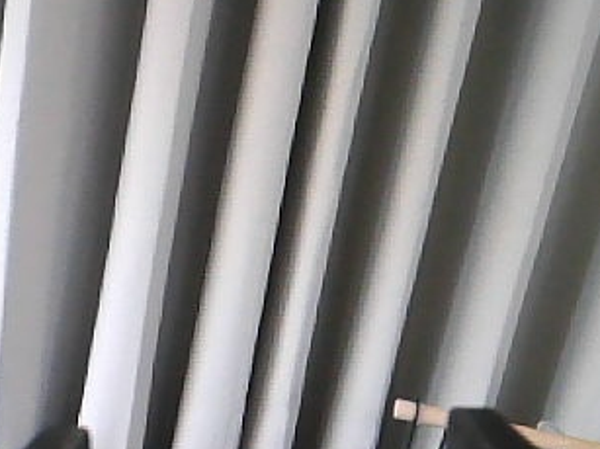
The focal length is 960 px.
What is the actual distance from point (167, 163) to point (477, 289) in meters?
0.271

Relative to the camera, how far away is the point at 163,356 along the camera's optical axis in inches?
32.62

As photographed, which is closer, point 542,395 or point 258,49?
point 258,49

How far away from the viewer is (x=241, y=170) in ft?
2.524

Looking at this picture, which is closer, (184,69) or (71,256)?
(184,69)

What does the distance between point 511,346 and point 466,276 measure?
7.3cm

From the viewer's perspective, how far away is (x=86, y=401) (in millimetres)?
823

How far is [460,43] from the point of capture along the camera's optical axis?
2.416 feet

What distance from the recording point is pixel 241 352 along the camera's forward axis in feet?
2.646

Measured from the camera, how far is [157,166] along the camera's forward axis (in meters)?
0.759

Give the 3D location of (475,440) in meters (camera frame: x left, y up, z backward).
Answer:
(-0.020, -0.024, -0.108)

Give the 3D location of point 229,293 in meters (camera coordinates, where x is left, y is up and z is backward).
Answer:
(0.058, -0.058, -0.792)

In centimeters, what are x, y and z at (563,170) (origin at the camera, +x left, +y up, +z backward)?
(-21.0, 4.3, -76.8)

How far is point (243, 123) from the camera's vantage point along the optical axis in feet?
2.506

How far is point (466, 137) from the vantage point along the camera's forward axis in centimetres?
76.8

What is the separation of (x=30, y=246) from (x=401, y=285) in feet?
1.005

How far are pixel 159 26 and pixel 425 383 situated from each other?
371mm

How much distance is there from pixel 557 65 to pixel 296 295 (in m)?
0.274

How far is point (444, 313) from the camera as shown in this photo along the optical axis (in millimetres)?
802

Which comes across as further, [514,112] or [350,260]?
[350,260]

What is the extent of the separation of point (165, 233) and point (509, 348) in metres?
0.299
